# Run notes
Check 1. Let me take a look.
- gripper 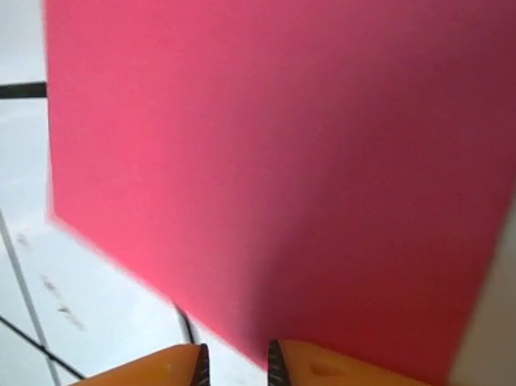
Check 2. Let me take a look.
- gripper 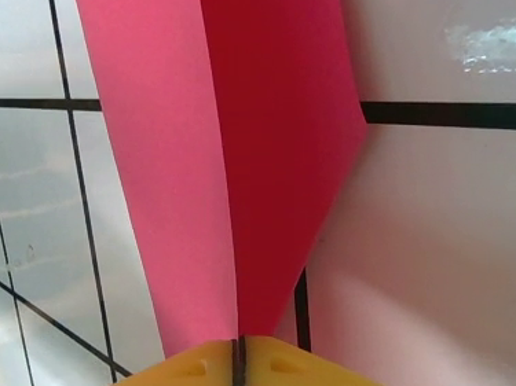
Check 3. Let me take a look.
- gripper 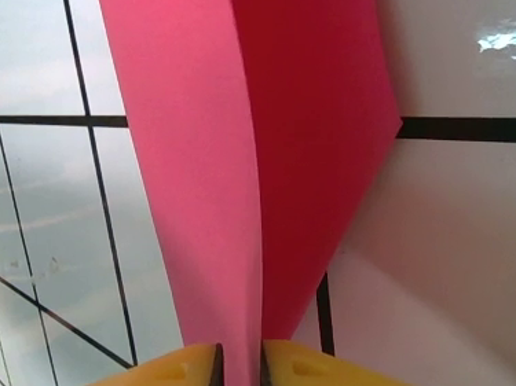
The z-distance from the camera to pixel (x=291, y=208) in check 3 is 3.7 inches.
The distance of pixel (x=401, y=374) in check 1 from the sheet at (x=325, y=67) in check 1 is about 1.8 inches.
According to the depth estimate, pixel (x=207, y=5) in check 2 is 3.3 inches from the camera.
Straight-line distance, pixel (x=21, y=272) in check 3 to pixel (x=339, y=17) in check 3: 10.2 inches.
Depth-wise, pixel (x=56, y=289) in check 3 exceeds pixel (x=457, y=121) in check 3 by 6.5 inches.
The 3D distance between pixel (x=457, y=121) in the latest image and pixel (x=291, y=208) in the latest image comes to 1.2 inches.
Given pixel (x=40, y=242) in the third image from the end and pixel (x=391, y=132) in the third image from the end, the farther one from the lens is pixel (x=40, y=242) in the third image from the end.
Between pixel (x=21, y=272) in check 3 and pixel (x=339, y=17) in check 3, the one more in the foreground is pixel (x=339, y=17) in check 3.
